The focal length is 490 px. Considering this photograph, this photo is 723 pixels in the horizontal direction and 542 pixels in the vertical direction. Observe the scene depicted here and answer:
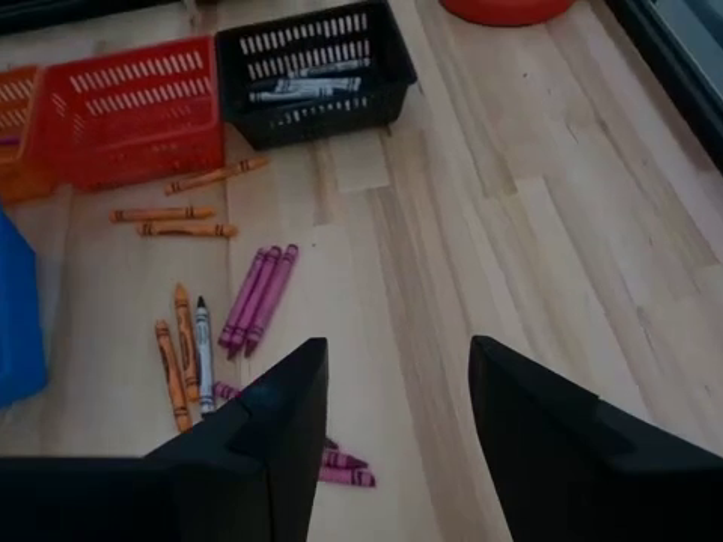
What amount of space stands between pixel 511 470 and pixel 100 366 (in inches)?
13.21

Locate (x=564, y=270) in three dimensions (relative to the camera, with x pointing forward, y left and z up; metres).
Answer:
(0.352, -0.145, 0.001)

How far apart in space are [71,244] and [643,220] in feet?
1.476

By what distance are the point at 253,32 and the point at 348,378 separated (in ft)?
1.027

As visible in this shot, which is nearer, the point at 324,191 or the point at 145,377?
the point at 145,377

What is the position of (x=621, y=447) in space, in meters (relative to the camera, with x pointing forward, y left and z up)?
(0.061, -0.032, -0.022)

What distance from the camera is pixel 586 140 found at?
1.334 ft

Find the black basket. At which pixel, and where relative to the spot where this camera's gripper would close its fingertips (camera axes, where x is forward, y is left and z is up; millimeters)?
(312, 68), offset (351, 55, 210)

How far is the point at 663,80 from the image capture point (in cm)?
42.6

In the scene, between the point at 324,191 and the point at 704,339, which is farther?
the point at 324,191

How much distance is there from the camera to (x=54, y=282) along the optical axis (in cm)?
37.8

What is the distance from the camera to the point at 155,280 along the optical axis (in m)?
0.372

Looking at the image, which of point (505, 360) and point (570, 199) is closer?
point (505, 360)

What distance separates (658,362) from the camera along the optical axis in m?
0.317

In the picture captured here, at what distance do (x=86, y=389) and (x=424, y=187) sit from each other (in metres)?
0.291

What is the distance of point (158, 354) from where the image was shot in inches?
13.53

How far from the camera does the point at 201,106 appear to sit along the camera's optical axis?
453 mm

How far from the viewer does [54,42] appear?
0.521m
